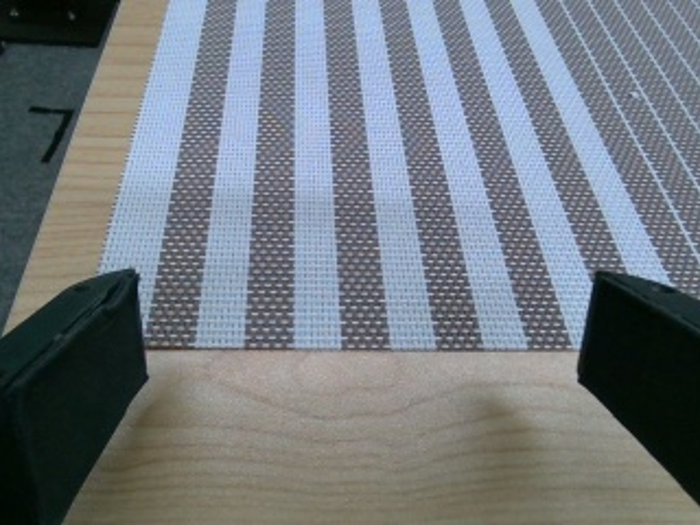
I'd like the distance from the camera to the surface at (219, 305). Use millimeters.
115mm.

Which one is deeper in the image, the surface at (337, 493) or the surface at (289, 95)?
The surface at (289, 95).

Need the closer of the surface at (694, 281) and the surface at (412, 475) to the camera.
The surface at (412, 475).

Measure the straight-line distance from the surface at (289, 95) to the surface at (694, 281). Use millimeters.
132mm.

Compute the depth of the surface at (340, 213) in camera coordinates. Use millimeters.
134mm.

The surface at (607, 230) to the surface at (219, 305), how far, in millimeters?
112mm.

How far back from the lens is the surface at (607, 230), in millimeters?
143mm.

